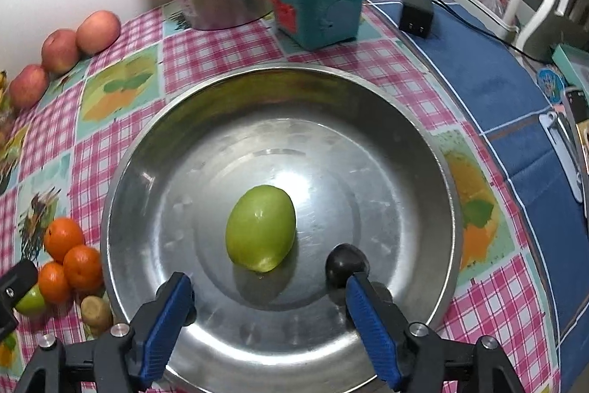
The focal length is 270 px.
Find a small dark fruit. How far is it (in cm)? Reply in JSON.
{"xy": [345, 263], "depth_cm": 14.6}
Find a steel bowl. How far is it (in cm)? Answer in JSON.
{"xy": [434, 151], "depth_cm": 14.7}
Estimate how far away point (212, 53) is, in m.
0.251
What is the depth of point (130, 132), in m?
0.230
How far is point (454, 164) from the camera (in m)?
0.175
